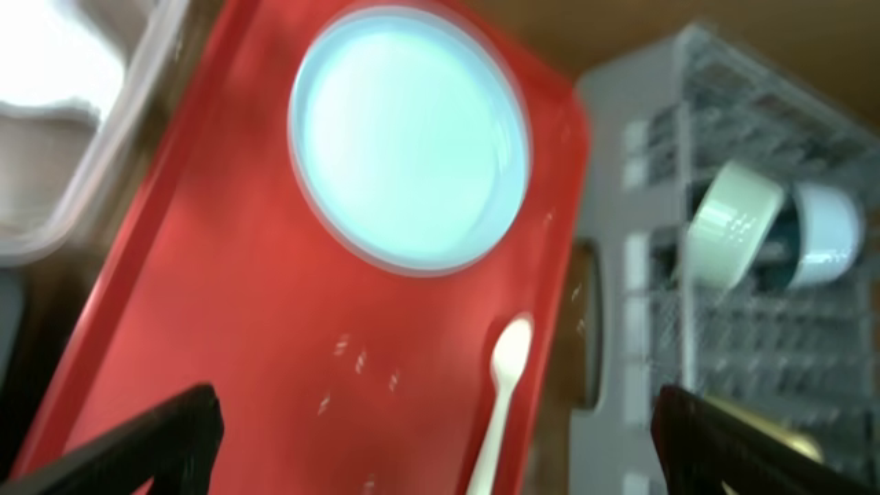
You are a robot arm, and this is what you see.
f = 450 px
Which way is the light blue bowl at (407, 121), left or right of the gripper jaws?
I'm going with left.

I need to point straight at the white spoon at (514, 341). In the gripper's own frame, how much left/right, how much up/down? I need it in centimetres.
Shift 6cm right and 15cm down.

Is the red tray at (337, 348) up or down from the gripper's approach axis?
The gripper should go down.

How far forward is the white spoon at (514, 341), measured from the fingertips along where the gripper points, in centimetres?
21cm forward.

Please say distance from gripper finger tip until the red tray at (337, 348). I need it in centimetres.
Estimated at 21cm.

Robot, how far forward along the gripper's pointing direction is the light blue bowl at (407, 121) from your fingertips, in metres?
Estimated 0.26m.

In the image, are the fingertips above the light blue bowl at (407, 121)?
No.

